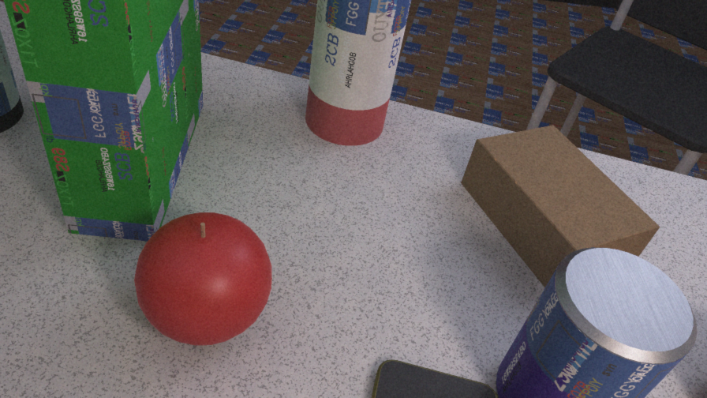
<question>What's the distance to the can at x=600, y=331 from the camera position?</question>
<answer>About 29 cm.</answer>
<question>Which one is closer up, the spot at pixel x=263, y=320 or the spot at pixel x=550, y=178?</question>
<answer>The spot at pixel x=263, y=320.</answer>
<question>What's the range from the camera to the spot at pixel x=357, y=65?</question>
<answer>About 48 cm.</answer>
